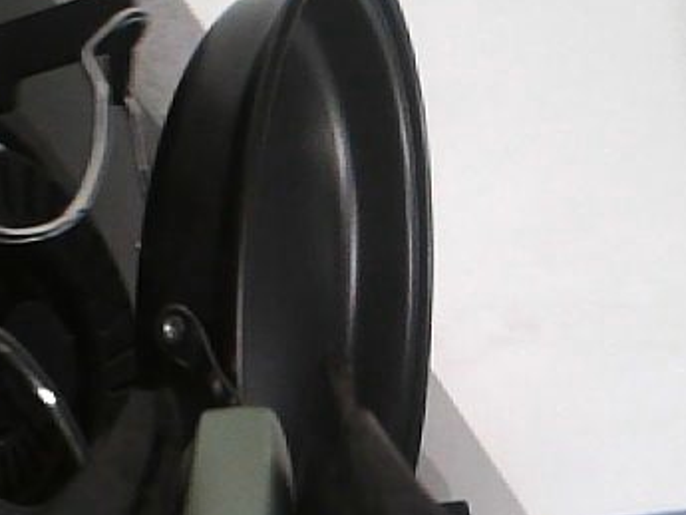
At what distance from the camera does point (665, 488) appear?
1.09 m

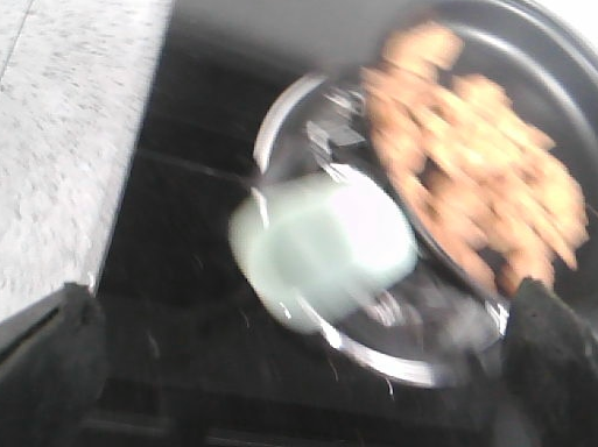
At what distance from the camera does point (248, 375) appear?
0.25 m

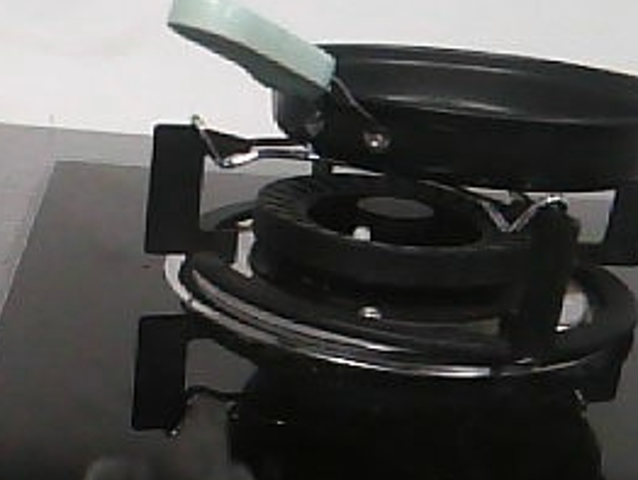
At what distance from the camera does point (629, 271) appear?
0.55 m

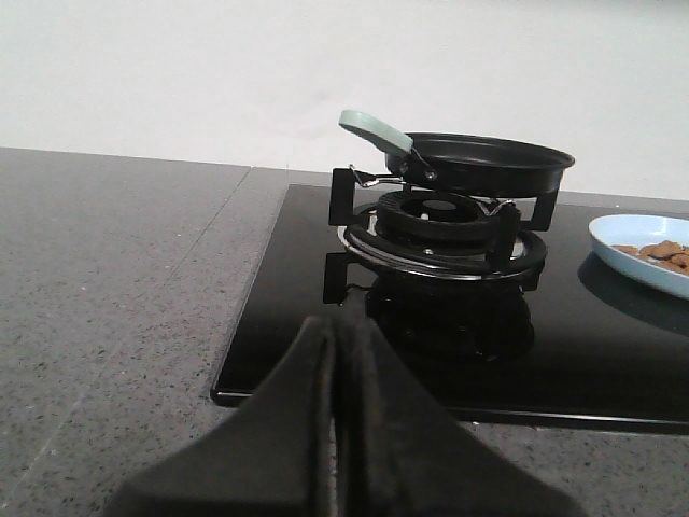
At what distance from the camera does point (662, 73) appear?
0.69 m

